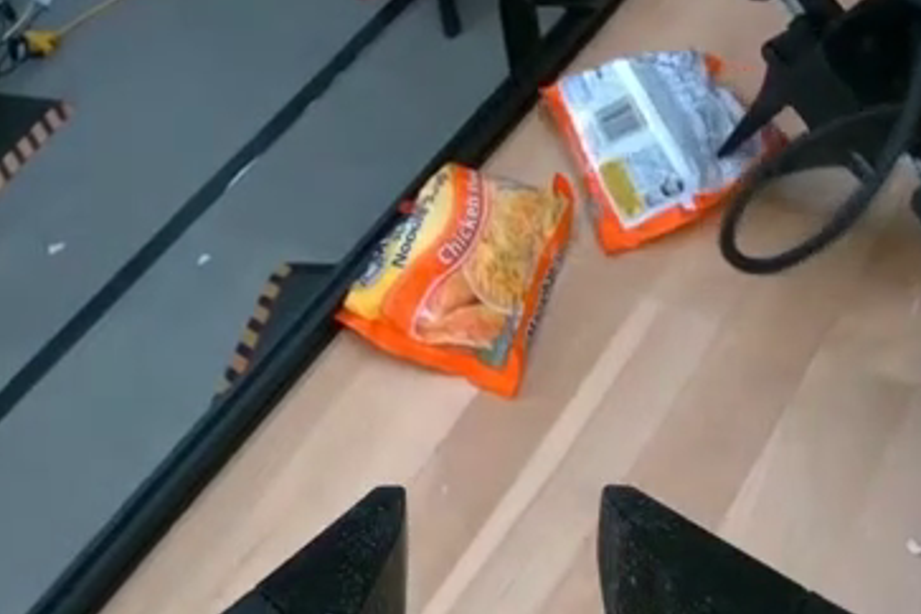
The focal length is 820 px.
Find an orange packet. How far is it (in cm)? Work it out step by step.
Pixel: (452, 287)
Edge pixels: (424, 364), (488, 176)
Size in pixels = sqrt((488 - 424)^2 + (364 - 176)^2) = 199 px
True size: about 11.6 cm
Depth = focal length * true size / size in pixels = 820 * 11.6 / 199 = 47.8 cm
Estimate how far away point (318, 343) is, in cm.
48.0
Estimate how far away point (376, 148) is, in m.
1.93
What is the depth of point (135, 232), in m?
1.97
